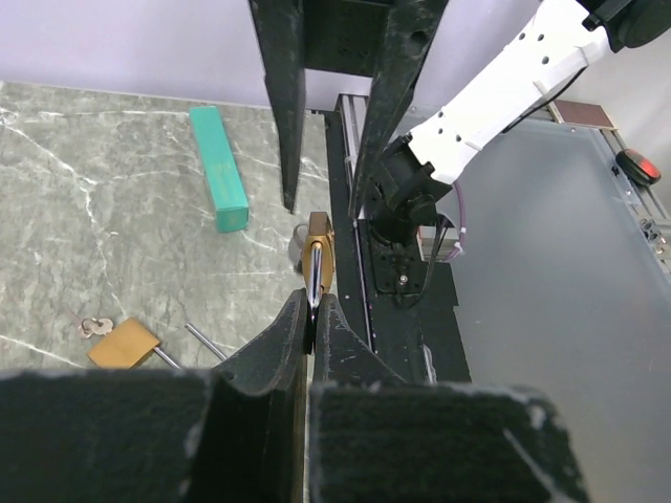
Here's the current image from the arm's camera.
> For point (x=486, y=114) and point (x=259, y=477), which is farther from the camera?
point (x=486, y=114)
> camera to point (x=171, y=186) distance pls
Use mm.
559
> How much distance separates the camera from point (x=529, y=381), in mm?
504
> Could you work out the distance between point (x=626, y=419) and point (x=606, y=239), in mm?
293
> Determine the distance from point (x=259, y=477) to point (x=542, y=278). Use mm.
622
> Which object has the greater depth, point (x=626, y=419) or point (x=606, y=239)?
point (x=606, y=239)
